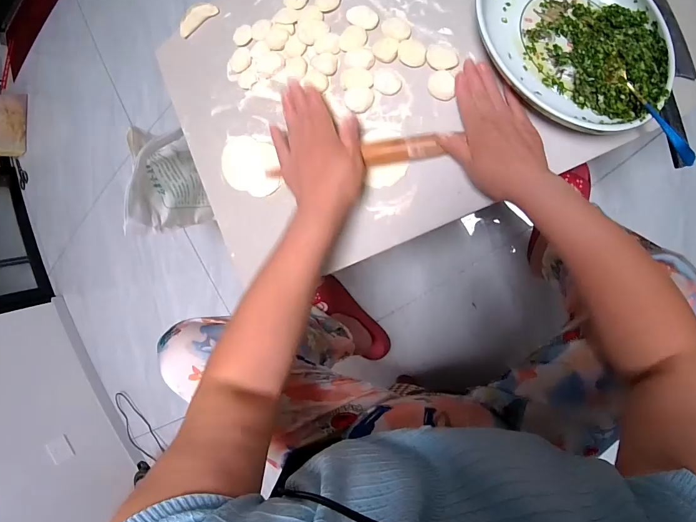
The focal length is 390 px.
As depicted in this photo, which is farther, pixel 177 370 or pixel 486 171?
pixel 177 370

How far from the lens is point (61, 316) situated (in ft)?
4.083

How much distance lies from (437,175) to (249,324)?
0.866 feet

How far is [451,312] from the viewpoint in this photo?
789 mm

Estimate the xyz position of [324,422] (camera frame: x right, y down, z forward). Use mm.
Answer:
(-27, 221, 497)

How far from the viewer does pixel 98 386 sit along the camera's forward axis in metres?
1.194

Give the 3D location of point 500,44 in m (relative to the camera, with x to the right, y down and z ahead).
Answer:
(0.186, -0.248, 0.373)

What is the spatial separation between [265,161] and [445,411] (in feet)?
1.302

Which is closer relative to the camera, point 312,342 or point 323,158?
point 323,158

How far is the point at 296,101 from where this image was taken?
17.06 inches

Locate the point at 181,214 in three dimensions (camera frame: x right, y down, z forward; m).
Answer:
(-0.338, -0.098, 0.736)

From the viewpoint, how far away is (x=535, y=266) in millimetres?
702

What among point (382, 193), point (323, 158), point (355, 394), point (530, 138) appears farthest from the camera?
point (355, 394)

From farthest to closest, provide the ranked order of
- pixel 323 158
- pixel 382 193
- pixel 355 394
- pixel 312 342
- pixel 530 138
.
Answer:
1. pixel 312 342
2. pixel 355 394
3. pixel 382 193
4. pixel 323 158
5. pixel 530 138

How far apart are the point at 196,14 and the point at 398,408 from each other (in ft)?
2.152

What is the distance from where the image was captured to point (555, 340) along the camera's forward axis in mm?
411

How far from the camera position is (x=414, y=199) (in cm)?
44.6

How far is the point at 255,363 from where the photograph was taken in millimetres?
345

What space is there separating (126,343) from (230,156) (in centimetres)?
94.5

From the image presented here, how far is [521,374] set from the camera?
1.452 feet

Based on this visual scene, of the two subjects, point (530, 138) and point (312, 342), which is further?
point (312, 342)

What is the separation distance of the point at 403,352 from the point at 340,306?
18.0cm

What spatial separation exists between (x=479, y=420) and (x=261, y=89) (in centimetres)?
51.5
